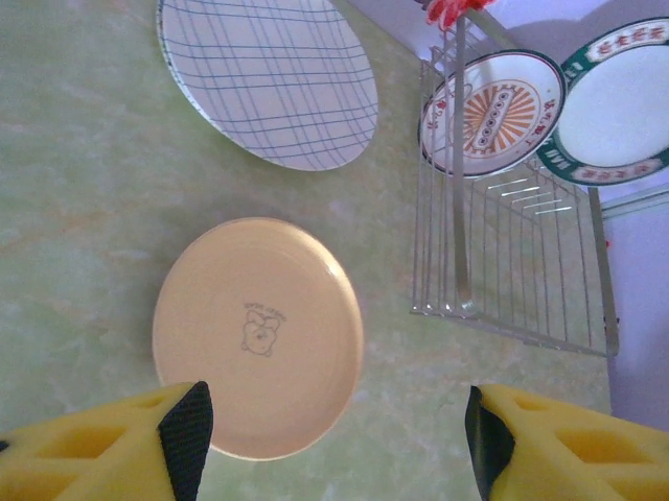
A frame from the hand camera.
Does the direction the gripper faces take it within 1 inch of the checked plate at (270, 78)?
No
Must the jaws be moved left so they line up with the orange plate at (259, 335)?
Yes
Robot, how far forward along the approach axis is the checked plate at (270, 78) from your fingertips?
15.6 inches
